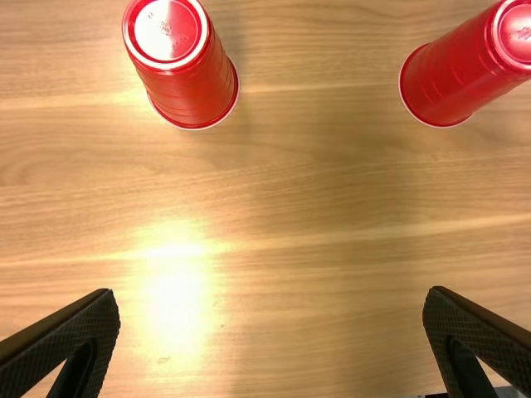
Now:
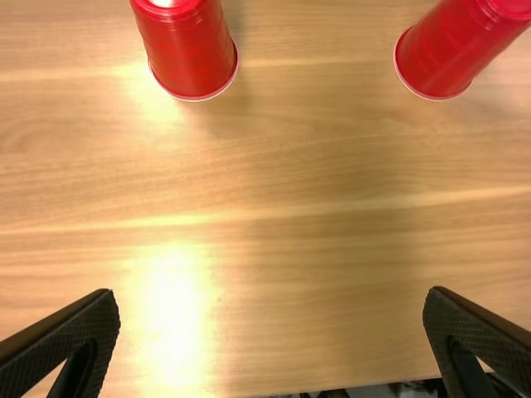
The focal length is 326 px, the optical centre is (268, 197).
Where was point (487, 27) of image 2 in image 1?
[493, 72]
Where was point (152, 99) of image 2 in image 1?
[152, 128]
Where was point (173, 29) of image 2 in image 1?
[173, 78]
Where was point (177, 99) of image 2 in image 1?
[177, 128]
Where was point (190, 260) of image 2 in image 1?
[194, 290]
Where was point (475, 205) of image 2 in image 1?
[472, 233]
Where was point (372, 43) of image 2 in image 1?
[377, 66]
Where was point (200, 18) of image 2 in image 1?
[199, 67]
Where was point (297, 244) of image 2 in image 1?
[297, 273]
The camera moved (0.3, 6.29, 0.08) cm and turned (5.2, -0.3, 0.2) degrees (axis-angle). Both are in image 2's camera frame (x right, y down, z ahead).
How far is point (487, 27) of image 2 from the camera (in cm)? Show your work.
In image 1: (493, 72)
Lens distortion: small
With the camera's turn undone = (493, 72) rotated by (-5.2, 0.3, -0.2) degrees = (488, 104)
Shift in y = 104 - 27 = 77 px
Pixels from centre = 104 - 197 = -93 px
Depth = (focal length * move down - pixels from centre * move ahead) / shift = (326 * 6.29 - (-93) * 0.08) / 77 = (2050.54 - (-7.44)) / 77 = 2057.98 / 77 = 26.7 cm
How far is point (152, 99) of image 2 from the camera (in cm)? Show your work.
In image 1: (152, 128)
Lens distortion: small
With the camera's turn undone = (152, 128) rotated by (-5.2, 0.3, -0.2) degrees = (155, 159)
Shift in y = 159 - 99 = 60 px
Pixels from centre = 159 - 197 = -38 px
Depth = (focal length * move down - pixels from centre * move ahead) / shift = (326 * 6.29 - (-38) * 0.08) / 60 = (2050.54 - (-3.04)) / 60 = 2053.58 / 60 = 34.2 cm
